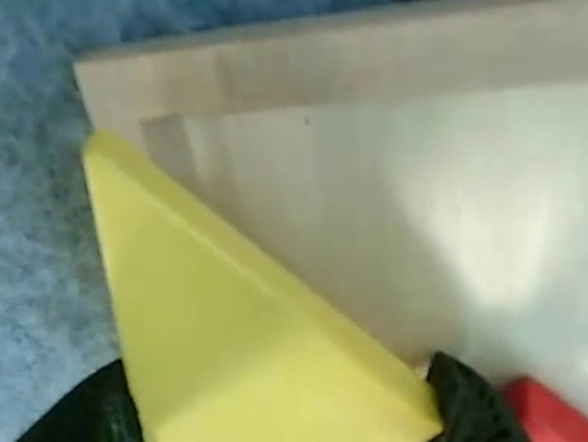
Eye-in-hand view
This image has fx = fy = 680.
the surface at (436, 244) distance from lens:
10.3 cm.
range to the surface at (293, 113):
9.8 cm.
Euclidean distance the surface at (456, 343) to the surface at (584, 323):
1.9 cm.
nearest pick (the surface at (12, 157), the surface at (517, 139)):
The surface at (517, 139).
depth of the surface at (174, 305):
9.9 cm.
depth at the surface at (584, 323):
10.3 cm.
distance from camera to the surface at (456, 343):
11.2 cm.
